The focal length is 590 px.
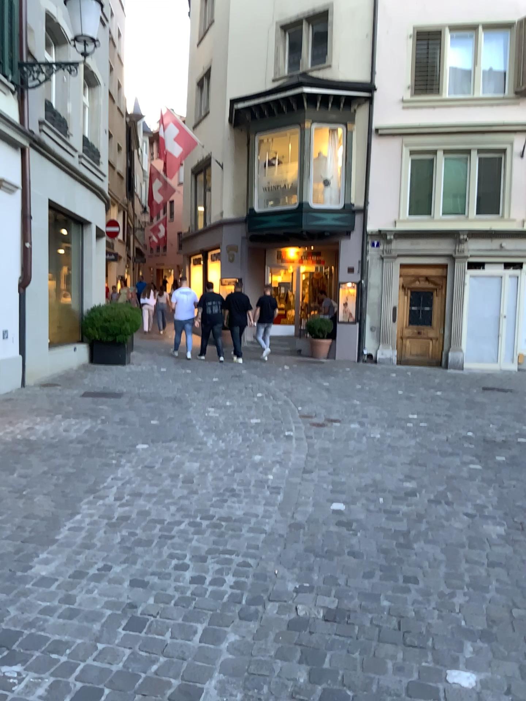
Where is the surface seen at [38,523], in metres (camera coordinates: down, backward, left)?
(0.98, -3.18, 1.21)

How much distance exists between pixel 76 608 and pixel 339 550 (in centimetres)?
129

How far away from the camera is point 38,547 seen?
9.47 ft

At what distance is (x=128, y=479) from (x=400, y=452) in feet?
7.39

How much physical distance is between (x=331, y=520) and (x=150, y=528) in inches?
40.3

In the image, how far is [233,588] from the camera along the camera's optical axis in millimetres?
2568

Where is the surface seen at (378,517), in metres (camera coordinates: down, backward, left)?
(1.02, -3.43, -0.68)

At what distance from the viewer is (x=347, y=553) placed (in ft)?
9.66

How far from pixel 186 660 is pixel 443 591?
1.17 m

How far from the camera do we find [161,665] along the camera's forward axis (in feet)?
6.66

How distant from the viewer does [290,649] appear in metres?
2.15

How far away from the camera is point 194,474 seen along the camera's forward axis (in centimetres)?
418

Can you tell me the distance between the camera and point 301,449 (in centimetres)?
498

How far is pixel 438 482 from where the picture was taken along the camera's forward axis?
408 cm

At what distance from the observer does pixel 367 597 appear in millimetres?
2514

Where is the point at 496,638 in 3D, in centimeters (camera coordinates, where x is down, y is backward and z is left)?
(112, -222, -89)
